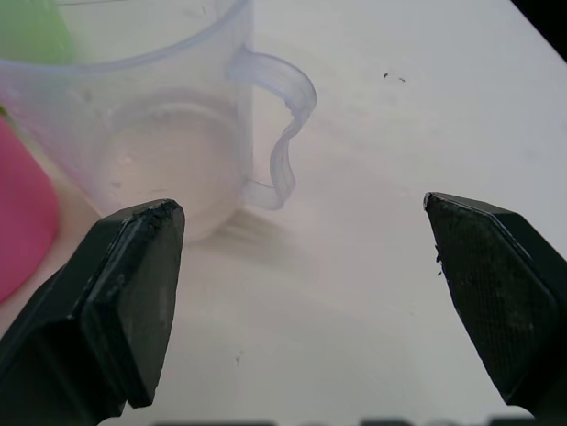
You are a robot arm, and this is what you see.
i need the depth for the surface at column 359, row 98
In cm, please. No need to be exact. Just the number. 22
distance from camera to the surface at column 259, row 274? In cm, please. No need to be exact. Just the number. 15
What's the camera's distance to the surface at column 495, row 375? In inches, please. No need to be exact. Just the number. 3
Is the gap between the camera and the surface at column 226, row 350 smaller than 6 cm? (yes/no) no
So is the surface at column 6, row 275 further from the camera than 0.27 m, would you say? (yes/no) no
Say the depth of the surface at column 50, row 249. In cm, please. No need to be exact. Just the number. 15
